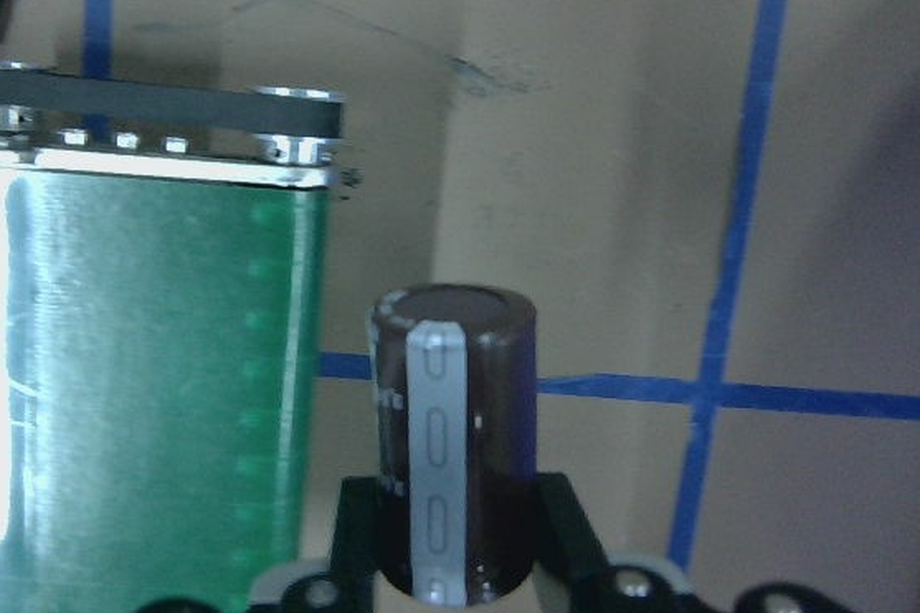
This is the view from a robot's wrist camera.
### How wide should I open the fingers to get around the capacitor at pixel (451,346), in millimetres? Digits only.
28

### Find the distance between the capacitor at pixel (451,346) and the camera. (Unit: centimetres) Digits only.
12.9

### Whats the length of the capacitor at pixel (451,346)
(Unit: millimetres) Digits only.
58

